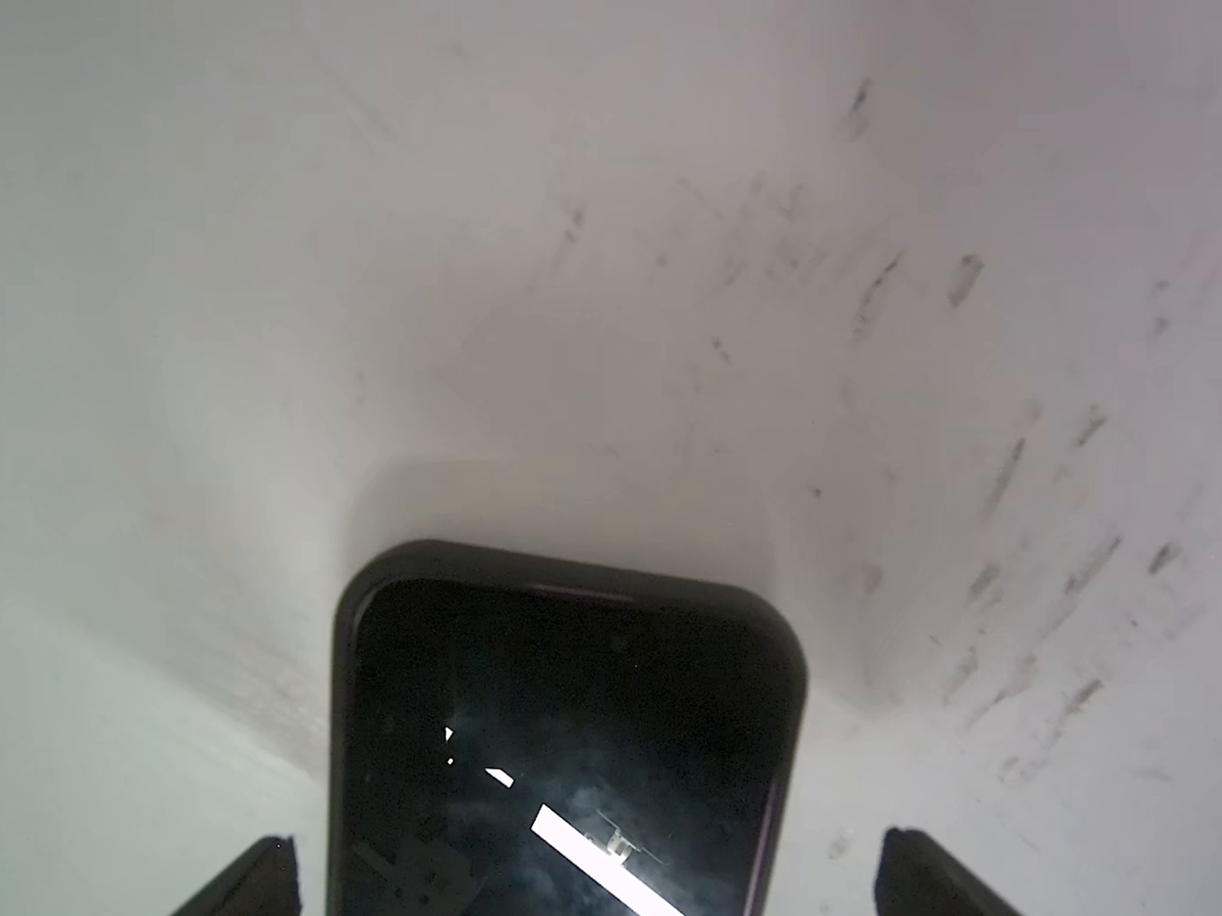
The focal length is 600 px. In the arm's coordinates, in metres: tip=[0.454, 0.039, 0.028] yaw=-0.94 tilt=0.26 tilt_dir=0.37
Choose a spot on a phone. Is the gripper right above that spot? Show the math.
Phone: pixel (565, 710)
Going straight down, the gripper lands at: (590, 823)
Error right in the picture ≈ -0.004 m
Error up in the picture ≈ 0.020 m
Picture right, in the arm's axes = (cos(yaw), sin(yaw)) = (cos(-0.94), sin(-0.94)) = (0.590, -0.808)
Picture up, in the arm's axes = (-sin(yaw), cos(yaw)) = (0.808, 0.590)
Move = error right * picture right + error up * picture up = -0.004 * (0.590, -0.808) + 0.020 * (0.808, 0.590) = (0.014, 0.015) m
Goal = tip + move = (0.454, 0.039) + (0.014, 0.015) = (0.468, 0.054) m
Length of the move = sqrt(0.014^2 + 0.015^2) = 0.021 m
Lined up (within 0.02 m)? 0.021 >= 0.02, so no
